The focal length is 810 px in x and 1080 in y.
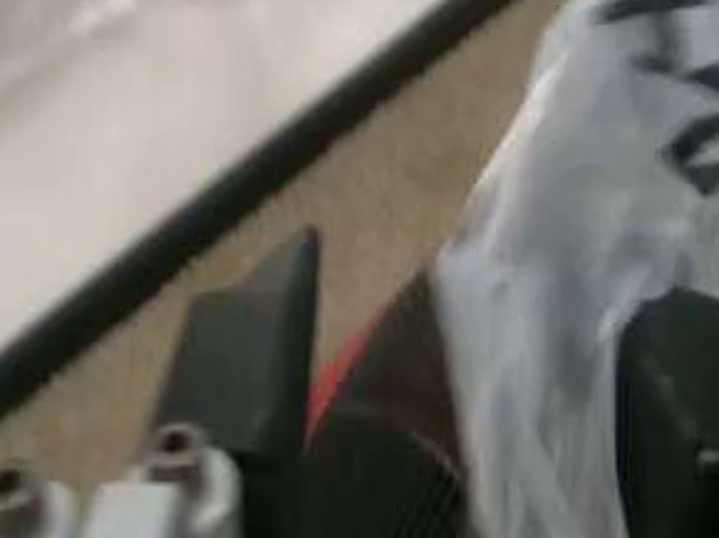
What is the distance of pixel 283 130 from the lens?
26.97 inches

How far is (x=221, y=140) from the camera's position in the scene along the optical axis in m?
0.638

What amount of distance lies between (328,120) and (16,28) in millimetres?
318

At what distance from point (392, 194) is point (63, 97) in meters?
0.303

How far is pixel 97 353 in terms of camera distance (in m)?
0.641

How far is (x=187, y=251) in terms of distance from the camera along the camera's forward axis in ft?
2.187

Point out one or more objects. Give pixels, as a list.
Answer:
- garbage bag [673,110]

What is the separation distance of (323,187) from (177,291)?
0.147 metres

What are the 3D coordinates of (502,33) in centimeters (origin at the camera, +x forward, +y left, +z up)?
(80.6, -14.4, 17.6)

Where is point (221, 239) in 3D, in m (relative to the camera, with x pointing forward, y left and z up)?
(0.687, 0.116, 0.018)

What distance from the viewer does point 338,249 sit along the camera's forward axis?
0.692 m

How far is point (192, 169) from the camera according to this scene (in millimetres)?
633

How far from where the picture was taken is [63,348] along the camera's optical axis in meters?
0.620

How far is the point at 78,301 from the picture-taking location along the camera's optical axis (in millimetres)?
613
